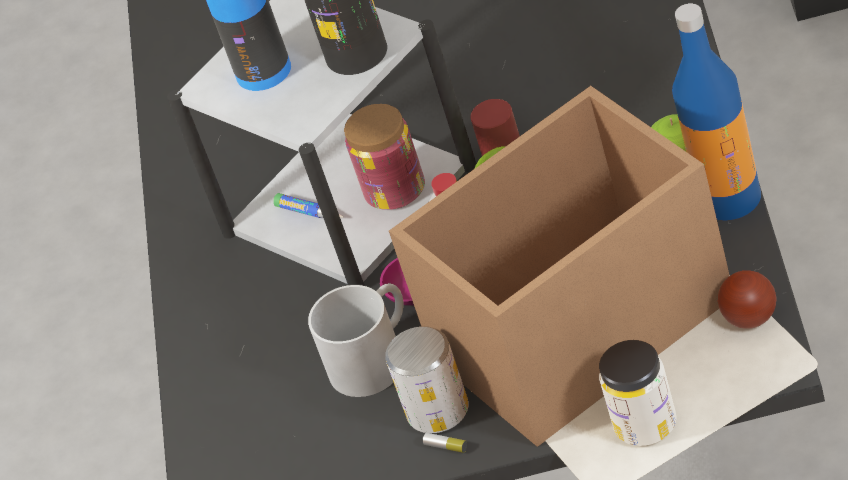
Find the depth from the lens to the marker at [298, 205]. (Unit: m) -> 3.62 m
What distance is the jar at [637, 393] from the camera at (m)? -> 3.20 m
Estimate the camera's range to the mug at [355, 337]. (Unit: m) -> 3.47 m
